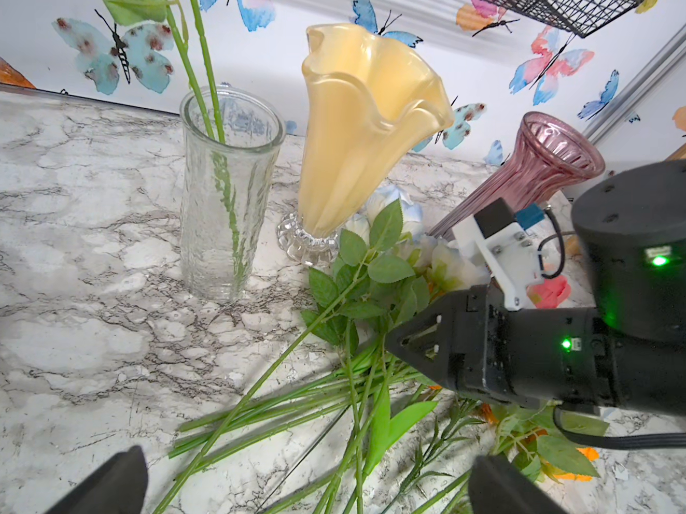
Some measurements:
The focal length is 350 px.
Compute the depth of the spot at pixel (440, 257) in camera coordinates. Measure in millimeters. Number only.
430
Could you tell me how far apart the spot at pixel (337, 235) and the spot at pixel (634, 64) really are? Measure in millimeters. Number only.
704
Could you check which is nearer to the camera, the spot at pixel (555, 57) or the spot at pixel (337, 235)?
spot at pixel (337, 235)
